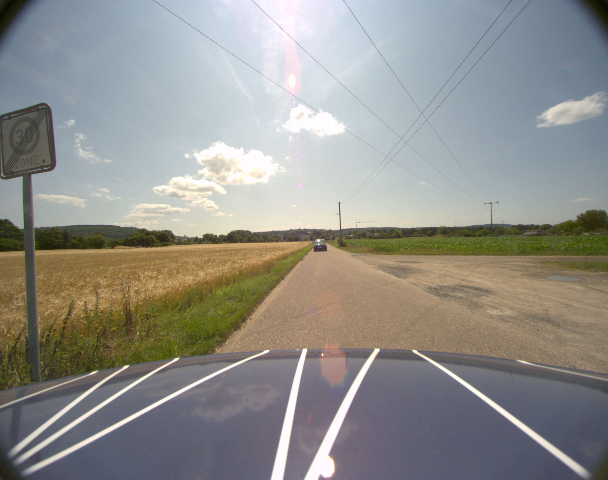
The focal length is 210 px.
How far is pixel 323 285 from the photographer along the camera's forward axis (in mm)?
7964

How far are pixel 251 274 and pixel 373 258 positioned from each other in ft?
37.8

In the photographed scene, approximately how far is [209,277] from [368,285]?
5.59 m

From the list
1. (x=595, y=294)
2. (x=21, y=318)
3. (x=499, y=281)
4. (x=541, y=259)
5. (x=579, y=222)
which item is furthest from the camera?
(x=579, y=222)

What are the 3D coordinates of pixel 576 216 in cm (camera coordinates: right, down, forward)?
(7700, -737, 6066)

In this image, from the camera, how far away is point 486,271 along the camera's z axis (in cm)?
1058

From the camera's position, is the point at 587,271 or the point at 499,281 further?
the point at 587,271

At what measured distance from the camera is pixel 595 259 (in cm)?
1326

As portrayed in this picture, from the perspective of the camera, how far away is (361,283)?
27.3 feet

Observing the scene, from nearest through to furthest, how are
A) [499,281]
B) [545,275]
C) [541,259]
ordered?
1. [499,281]
2. [545,275]
3. [541,259]

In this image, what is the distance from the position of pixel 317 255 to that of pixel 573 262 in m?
18.1

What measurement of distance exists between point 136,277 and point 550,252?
1015 inches

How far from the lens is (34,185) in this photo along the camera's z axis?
2062 mm

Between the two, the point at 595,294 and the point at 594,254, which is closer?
the point at 595,294

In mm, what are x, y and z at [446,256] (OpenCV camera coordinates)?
(11390, 1145, 17219)

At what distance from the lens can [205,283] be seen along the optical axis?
6.50 m

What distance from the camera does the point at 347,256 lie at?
65.8ft

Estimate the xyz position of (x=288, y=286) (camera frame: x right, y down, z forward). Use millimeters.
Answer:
(-620, 1620, 7782)

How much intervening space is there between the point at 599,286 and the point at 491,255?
33.1 ft

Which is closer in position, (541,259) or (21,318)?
(21,318)

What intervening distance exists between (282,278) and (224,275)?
7.06ft

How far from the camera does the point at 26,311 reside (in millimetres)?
4164

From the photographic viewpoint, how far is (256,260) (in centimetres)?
1301
